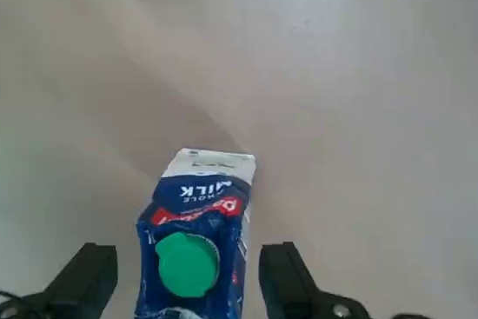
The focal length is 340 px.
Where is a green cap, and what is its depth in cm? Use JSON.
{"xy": [189, 258], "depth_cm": 17.7}
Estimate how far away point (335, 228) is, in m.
0.368
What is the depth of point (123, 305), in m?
0.425
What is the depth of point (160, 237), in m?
0.185
